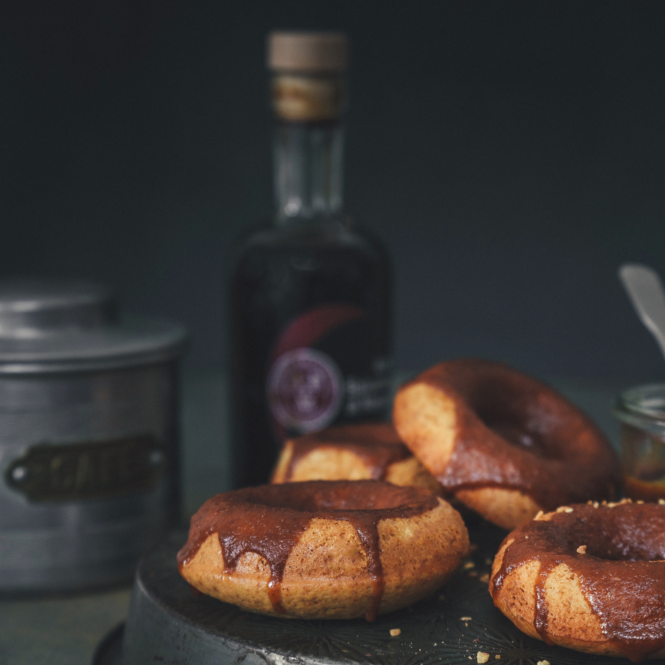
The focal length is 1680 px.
> The glass bottle less wide than 2 in? (yes/no)
No.
> The glass bottle and the glazed donut seen at (x=324, y=547): which of them is farther from the lens?
The glass bottle.
> Quick one: depth of the metal spoon?
~24 in.
> What's the physical length of the glazed donut seen at (x=324, y=547)?
~3 in.
